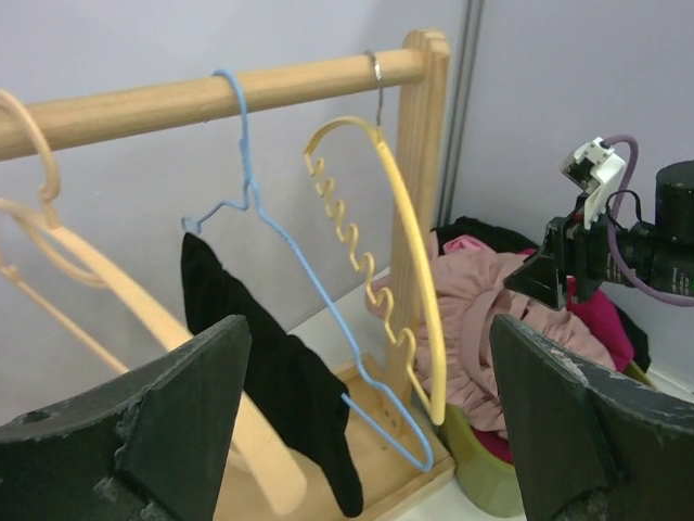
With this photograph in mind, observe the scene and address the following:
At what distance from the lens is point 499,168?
3.198 feet

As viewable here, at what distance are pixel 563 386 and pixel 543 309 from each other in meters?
0.62

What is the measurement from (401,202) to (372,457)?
476 mm

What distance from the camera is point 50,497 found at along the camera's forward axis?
0.206 ft

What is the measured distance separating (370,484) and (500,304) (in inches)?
12.66

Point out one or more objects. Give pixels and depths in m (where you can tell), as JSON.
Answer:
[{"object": "bare wooden hanger", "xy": [71, 271]}, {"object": "blue hanger", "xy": [305, 265]}, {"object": "rail", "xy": [157, 103], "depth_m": 0.305}]

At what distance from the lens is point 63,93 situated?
48.9cm

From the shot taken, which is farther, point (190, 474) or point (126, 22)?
point (126, 22)

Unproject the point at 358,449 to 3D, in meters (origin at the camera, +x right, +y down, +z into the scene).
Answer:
(0.018, 0.289, 0.712)

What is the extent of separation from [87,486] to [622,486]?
78 millimetres

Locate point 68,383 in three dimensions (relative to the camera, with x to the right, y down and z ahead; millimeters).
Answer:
(-370, 164, 642)

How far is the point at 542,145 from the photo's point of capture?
2.885ft

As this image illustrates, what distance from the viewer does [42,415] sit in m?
0.08

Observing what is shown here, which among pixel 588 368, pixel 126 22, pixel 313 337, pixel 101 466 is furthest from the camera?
pixel 313 337

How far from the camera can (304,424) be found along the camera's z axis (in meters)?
0.45

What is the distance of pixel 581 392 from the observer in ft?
0.27

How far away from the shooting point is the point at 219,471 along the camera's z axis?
0.397ft

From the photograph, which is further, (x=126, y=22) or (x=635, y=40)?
(x=635, y=40)
